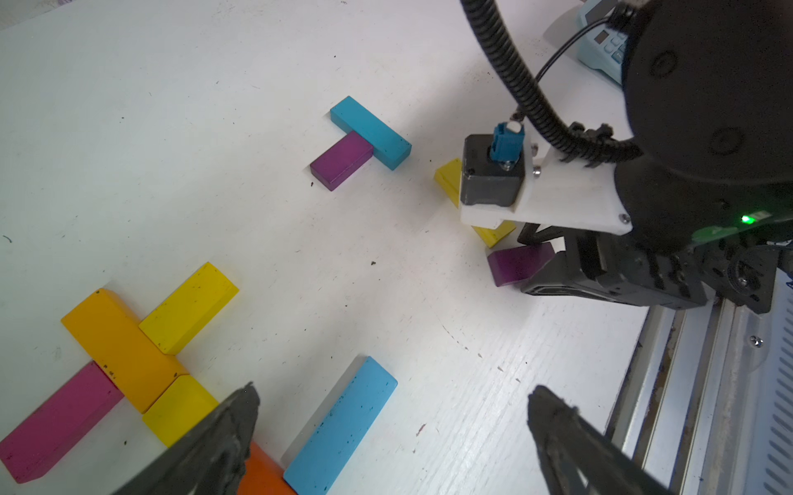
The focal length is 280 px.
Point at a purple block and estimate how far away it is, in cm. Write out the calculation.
Pixel: (351, 152)
Endpoints: (318, 179), (364, 139)
Size in pixels = √((364 − 318)² + (179 − 139)²) = 61 px
Actual size ≈ 6.2 cm
Depth = focal length × actual size / size in pixels = 280 × 6.2 / 61 = 28.5 cm
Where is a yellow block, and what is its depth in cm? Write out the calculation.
Pixel: (186, 312)
Endpoints: (172, 292), (205, 325)
Size in pixels = √((205 − 172)² + (325 − 292)²) = 47 px
Actual size ≈ 3.4 cm
Depth = focal length × actual size / size in pixels = 280 × 3.4 / 47 = 20.3 cm
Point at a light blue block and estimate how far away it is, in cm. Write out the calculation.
Pixel: (318, 465)
Endpoints: (324, 418), (358, 443)
Size in pixels = √((358 − 324)² + (443 − 418)²) = 42 px
Actual size ≈ 2.8 cm
Depth = focal length × actual size / size in pixels = 280 × 2.8 / 42 = 18.7 cm
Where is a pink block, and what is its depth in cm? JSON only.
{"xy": [75, 406], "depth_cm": 17.8}
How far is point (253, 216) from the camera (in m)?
0.254
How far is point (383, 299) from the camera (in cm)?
23.8
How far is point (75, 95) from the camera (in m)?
0.285
